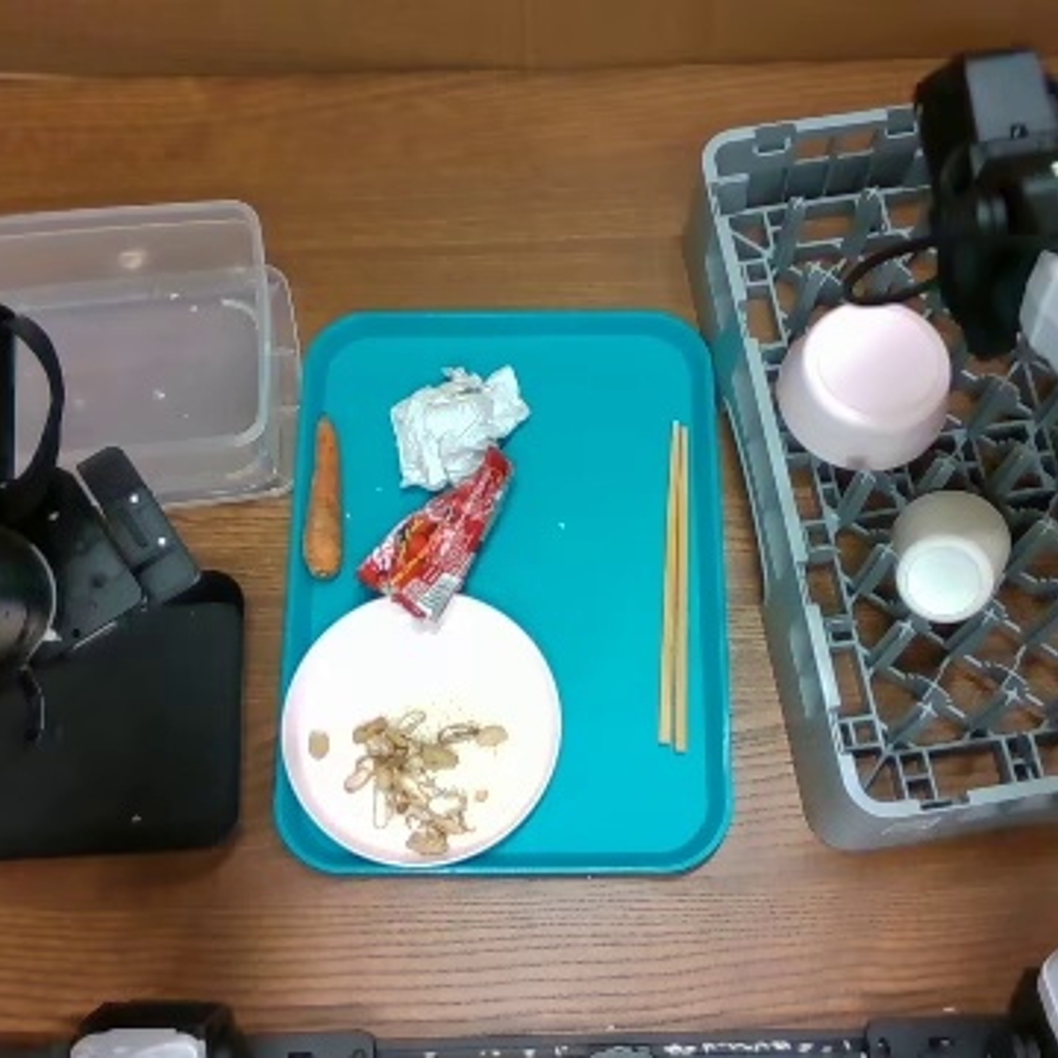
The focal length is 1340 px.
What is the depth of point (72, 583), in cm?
53.1
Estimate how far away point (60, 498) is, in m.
0.53
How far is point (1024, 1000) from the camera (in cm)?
71.7
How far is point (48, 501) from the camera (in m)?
0.53
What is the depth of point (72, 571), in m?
0.53
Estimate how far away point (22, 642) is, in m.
0.48
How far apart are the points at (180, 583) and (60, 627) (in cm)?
5.2
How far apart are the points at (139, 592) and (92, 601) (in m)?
0.02
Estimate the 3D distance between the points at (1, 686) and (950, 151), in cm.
49.7
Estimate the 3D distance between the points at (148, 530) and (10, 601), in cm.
11.0
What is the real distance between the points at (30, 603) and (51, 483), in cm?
7.2
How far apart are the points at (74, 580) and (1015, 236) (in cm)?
41.6
